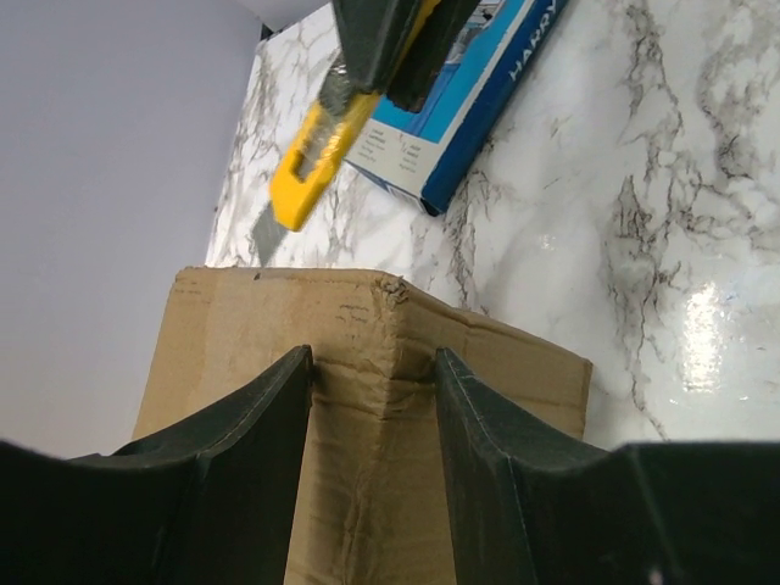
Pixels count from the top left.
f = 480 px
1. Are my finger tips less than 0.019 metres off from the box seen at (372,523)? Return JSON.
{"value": false}
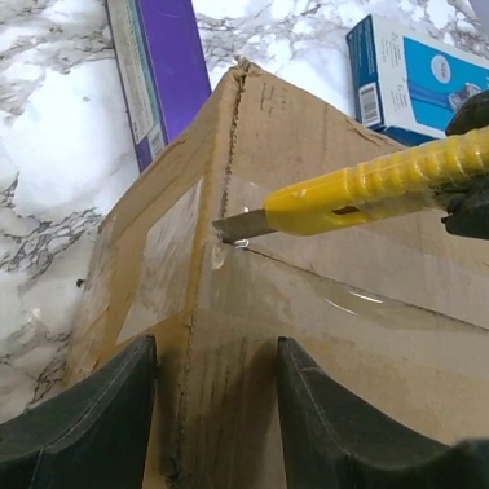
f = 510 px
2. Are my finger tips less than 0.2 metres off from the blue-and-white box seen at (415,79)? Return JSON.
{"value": false}
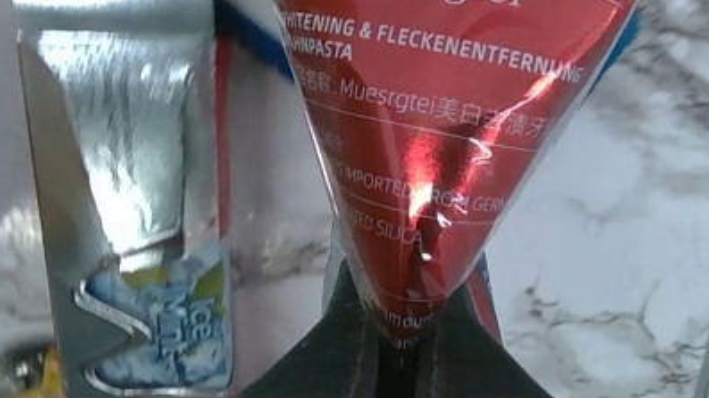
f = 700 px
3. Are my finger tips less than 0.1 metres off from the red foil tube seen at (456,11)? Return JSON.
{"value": true}
